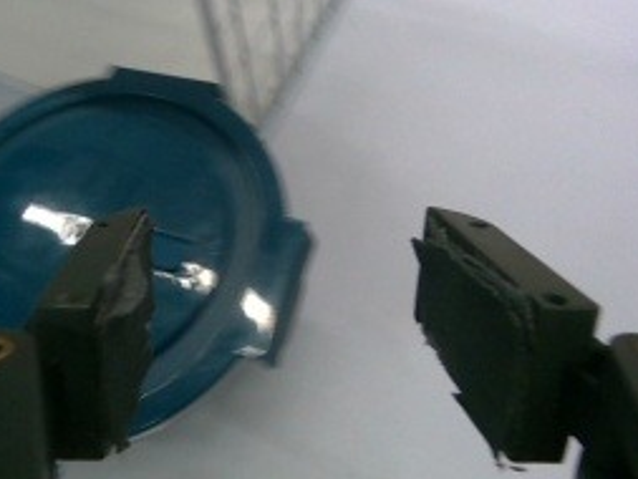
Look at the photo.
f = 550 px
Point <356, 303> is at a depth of two hundred fifty millimetres.
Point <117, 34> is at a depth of three hundred four millimetres.
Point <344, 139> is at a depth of two hundred eighty-four millimetres.
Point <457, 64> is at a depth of three hundred one millimetres.
